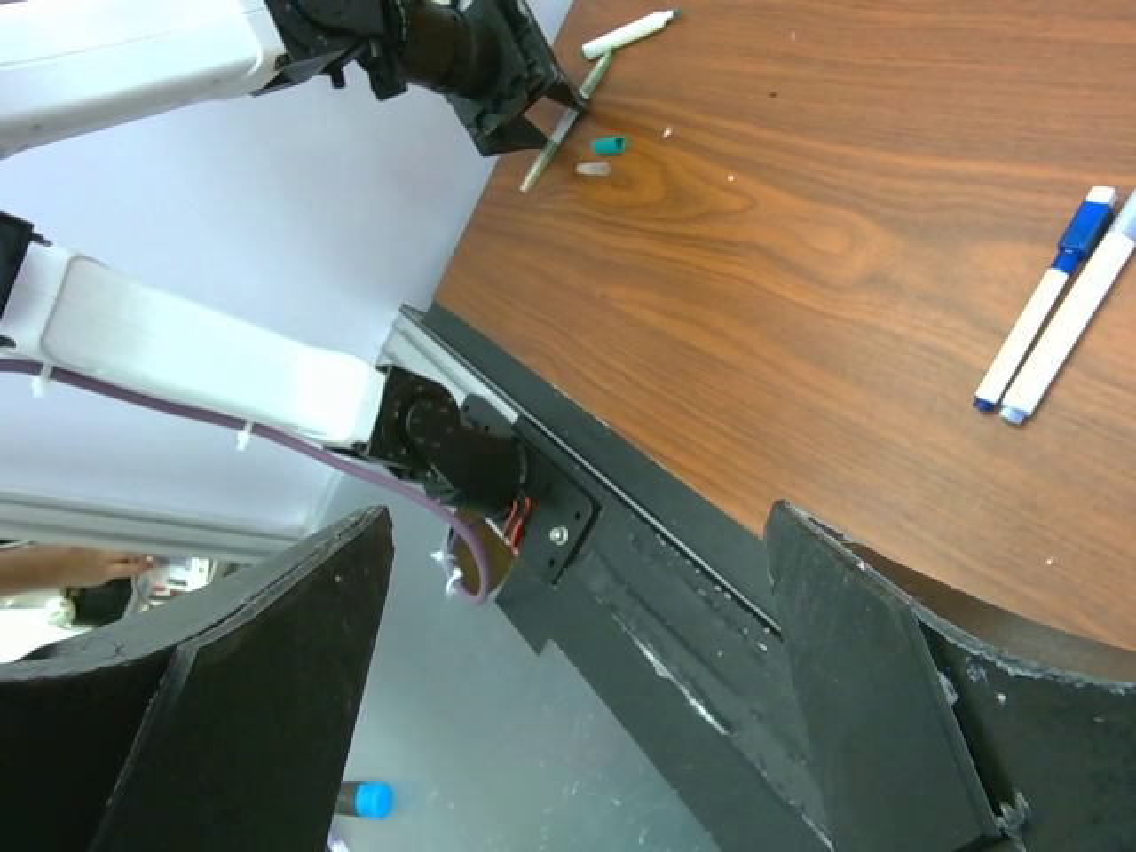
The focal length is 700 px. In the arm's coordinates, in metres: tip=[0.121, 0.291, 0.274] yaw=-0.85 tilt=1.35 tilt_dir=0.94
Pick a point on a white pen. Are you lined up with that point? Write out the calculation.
White pen: pixel (1103, 270)
Spot straight below the gripper: (974, 624)
Gap right in the picture: about 0.086 m
Gap up in the picture: about 0.145 m
Picture right, in the arm's axes = (cos(yaw), sin(yaw)) = (cos(-0.85), sin(-0.85)) = (0.660, -0.751)
Picture up, in the arm's axes = (-sin(yaw), cos(yaw)) = (0.751, 0.660)
Move = gap right * picture right + gap up * picture up = 0.086 * (0.660, -0.751) + 0.145 * (0.751, 0.660) = (0.166, 0.031) m
New position = tip + move = (0.121, 0.291) + (0.166, 0.031) = (0.287, 0.322) m
Length of the move = sqrt(0.166^2 + 0.031^2) = 0.169 m
Lined up (within 0.02 m)? 0.169 >= 0.02, so no
